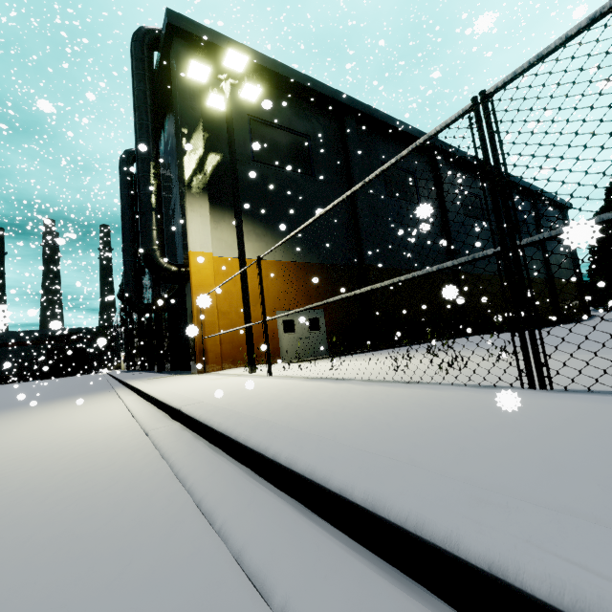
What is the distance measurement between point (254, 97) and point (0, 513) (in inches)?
497

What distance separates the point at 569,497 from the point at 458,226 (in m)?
28.6

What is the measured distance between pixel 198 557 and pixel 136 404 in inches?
242

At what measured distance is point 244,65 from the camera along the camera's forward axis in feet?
32.0

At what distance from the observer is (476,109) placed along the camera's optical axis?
3191 mm

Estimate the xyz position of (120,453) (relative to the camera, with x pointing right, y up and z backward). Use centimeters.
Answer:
(-198, -157, -326)

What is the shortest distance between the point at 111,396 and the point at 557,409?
1138 centimetres

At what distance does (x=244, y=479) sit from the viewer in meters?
2.04

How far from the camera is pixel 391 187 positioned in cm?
2184

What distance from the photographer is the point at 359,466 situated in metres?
1.50

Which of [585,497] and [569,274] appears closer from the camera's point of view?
[585,497]

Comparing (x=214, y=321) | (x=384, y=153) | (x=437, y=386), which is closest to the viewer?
(x=437, y=386)

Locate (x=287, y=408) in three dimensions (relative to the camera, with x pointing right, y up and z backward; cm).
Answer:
(-20, -109, -323)

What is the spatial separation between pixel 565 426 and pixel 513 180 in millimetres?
38563

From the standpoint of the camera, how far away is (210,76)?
32.9 ft

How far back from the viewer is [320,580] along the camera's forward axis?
1.11 meters

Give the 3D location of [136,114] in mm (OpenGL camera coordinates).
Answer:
(-7614, 8601, -13727)

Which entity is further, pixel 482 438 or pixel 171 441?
pixel 171 441

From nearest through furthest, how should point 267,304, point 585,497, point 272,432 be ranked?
point 585,497
point 272,432
point 267,304

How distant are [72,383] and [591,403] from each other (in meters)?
29.5

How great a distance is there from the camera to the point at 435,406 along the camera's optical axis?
2605 mm

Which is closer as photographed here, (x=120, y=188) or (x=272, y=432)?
(x=272, y=432)

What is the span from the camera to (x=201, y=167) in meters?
13.4
